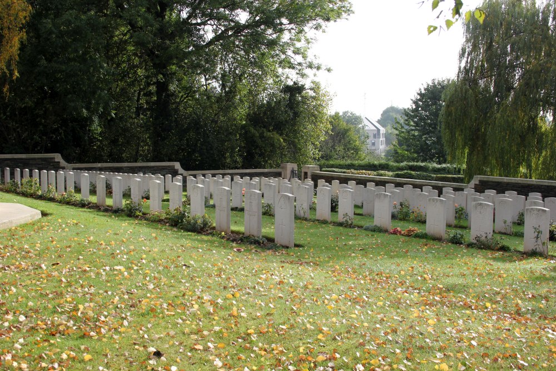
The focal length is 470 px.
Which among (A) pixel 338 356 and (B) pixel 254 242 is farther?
(B) pixel 254 242

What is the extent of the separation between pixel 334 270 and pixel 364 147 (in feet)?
198

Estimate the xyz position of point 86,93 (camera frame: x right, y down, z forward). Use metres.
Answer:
(-8.43, -4.04, 20.80)

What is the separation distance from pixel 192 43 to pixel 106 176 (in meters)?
8.70

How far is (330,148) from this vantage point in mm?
49094

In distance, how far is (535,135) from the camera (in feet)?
62.5

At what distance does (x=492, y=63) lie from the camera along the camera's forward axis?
2002 cm

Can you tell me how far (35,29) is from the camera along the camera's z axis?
2033 centimetres

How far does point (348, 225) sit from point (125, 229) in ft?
19.7

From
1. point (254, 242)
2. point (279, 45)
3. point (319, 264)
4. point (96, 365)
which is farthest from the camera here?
point (279, 45)

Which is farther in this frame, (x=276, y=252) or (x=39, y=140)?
(x=39, y=140)

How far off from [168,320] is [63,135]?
67.6ft

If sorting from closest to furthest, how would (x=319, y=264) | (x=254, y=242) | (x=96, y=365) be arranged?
(x=96, y=365) < (x=319, y=264) < (x=254, y=242)

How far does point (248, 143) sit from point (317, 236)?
1715 centimetres

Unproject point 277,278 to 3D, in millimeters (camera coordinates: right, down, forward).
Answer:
(-4, 1384, 7043)

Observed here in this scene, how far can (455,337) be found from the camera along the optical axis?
494cm

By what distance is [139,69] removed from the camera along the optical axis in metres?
25.8

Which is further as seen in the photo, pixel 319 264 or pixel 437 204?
pixel 437 204

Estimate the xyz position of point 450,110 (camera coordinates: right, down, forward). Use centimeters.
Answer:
(757, -329, 2073)

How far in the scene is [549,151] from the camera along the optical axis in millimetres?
18688

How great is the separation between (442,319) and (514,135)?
51.5ft

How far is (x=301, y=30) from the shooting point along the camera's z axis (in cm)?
2553

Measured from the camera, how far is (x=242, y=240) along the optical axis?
10406mm
